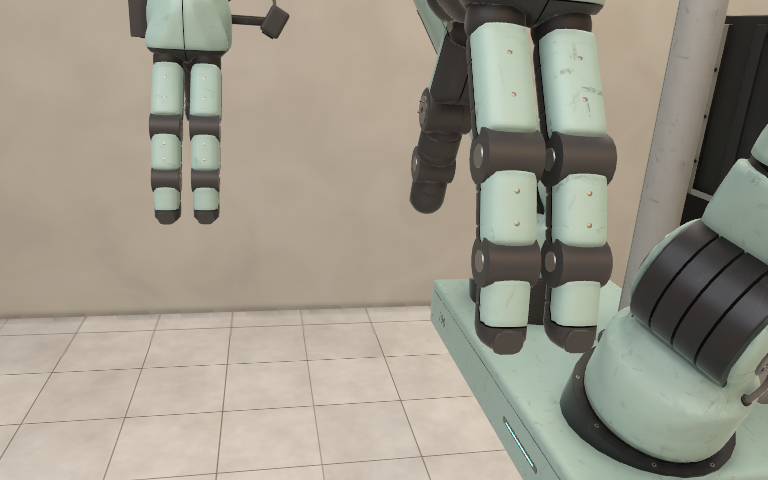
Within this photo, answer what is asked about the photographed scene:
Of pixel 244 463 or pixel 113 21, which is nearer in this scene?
pixel 244 463

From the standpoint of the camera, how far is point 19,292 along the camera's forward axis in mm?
2485

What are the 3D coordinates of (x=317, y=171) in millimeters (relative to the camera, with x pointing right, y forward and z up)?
(-279, 2555, 288)

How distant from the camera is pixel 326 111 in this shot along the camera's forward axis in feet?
8.140

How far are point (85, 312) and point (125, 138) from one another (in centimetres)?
77.0

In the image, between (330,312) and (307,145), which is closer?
(307,145)

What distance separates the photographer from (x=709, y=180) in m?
0.808

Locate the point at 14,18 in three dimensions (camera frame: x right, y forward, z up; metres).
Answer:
(-1.317, 2.168, 0.790)

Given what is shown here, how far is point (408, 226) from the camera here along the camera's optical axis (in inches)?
106.86

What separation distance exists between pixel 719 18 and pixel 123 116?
7.126ft

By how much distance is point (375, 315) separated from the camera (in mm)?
2734

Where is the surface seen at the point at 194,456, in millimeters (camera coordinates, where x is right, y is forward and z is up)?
(-554, 1778, -633)

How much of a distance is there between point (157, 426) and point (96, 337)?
69.3 cm

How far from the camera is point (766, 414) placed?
0.695 metres

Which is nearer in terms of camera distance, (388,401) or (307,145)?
(388,401)

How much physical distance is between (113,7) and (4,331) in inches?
52.41

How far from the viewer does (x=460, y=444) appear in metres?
1.899

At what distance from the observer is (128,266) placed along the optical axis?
2535 millimetres

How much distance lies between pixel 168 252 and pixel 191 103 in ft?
7.194

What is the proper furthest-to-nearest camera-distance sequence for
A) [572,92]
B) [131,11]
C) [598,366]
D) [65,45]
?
1. [65,45]
2. [598,366]
3. [131,11]
4. [572,92]

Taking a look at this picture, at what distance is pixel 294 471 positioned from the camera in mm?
1742

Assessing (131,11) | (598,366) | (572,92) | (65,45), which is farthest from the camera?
(65,45)

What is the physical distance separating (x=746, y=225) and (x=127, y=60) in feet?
7.471
